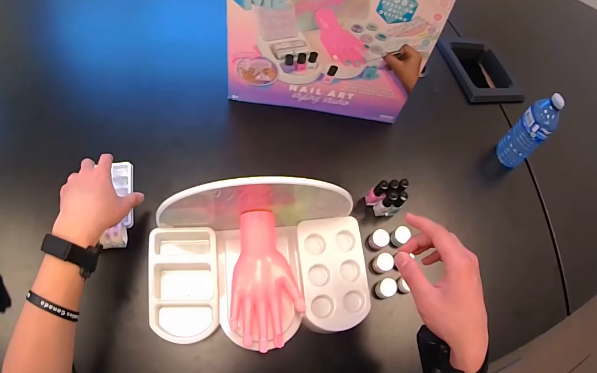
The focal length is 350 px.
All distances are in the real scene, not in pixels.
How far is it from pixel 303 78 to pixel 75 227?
40.1 cm

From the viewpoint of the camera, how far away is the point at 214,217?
469 millimetres

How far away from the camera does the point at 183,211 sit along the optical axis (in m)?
0.459

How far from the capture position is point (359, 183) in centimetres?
59.4

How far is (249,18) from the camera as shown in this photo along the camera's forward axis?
1.455 ft

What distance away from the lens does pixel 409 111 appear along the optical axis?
0.675m

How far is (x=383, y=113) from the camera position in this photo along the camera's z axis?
2.010 feet

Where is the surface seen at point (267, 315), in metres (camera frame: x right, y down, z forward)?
(-0.032, 0.155, 0.403)

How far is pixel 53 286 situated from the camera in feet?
0.955

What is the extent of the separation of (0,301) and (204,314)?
12.75 inches

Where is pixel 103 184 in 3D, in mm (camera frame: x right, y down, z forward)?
(-227, 2, 370)

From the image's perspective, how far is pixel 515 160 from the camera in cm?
63.9

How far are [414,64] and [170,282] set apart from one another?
1.570ft

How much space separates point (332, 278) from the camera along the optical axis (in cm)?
45.8

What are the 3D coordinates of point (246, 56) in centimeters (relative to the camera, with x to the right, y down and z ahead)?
(-7.6, -19.9, 51.3)
